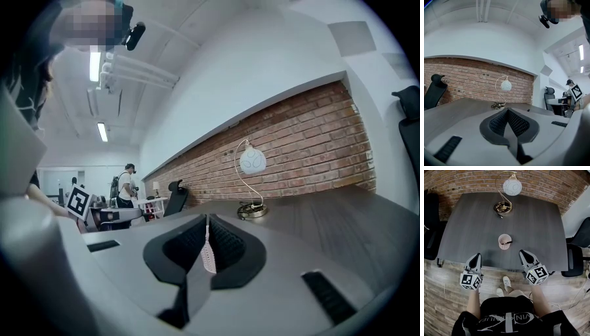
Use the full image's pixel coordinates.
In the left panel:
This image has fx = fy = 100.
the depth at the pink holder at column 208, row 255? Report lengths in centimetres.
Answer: I'd estimate 19.3 centimetres.
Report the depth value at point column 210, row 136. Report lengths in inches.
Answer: Close to 43.1 inches.
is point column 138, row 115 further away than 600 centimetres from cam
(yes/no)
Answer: no
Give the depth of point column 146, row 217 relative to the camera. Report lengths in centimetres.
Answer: Roughly 119.2 centimetres from the viewpoint.
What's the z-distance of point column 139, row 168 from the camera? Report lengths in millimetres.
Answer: 3994 millimetres or so.
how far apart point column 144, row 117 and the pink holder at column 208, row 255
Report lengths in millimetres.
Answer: About 3603 millimetres, straight-line.
